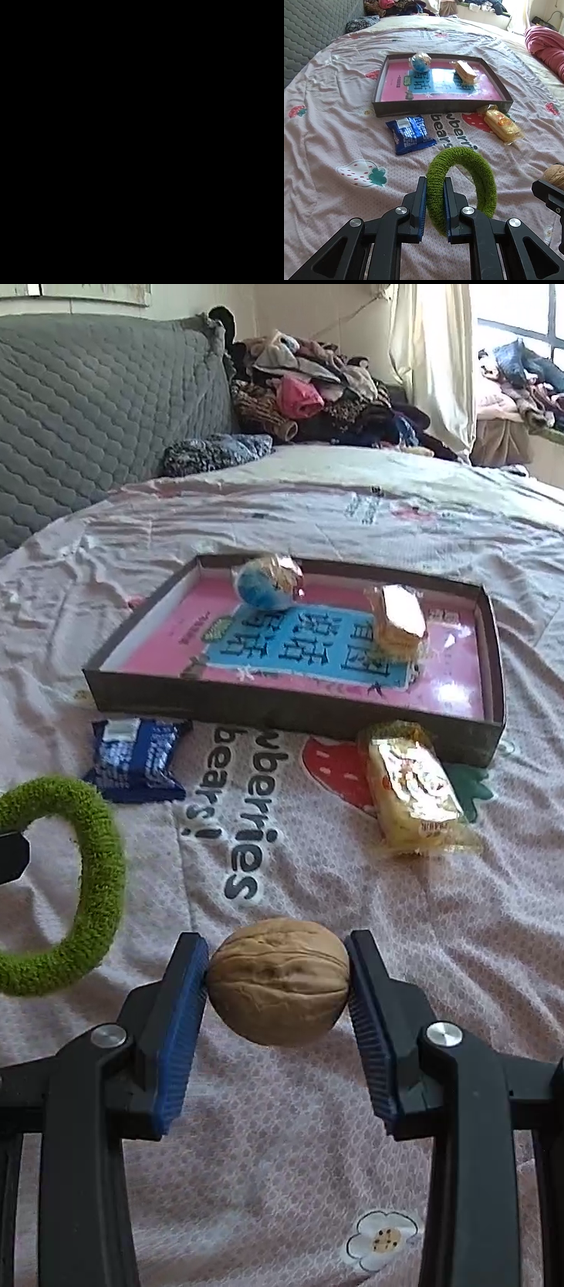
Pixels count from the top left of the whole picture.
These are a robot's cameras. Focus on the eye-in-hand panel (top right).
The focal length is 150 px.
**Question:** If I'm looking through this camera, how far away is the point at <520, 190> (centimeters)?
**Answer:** 18.8 centimeters

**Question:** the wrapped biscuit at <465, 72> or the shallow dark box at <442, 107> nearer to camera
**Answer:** The shallow dark box

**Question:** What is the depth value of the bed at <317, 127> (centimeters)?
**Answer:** 25.5 centimeters

